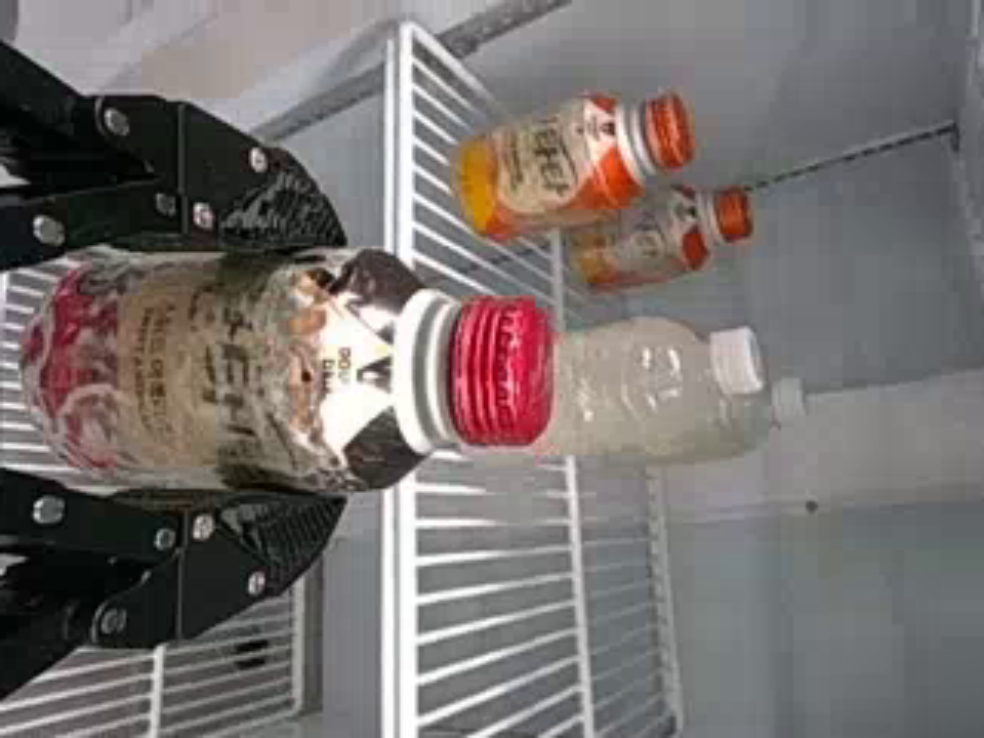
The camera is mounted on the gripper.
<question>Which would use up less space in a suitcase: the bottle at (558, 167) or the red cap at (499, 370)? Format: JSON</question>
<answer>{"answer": "the red cap"}</answer>
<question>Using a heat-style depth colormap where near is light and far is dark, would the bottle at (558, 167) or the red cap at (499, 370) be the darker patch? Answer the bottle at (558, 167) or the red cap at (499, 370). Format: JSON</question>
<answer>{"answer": "the bottle"}</answer>
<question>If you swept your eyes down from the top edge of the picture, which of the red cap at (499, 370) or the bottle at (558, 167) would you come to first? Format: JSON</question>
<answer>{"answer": "the bottle"}</answer>
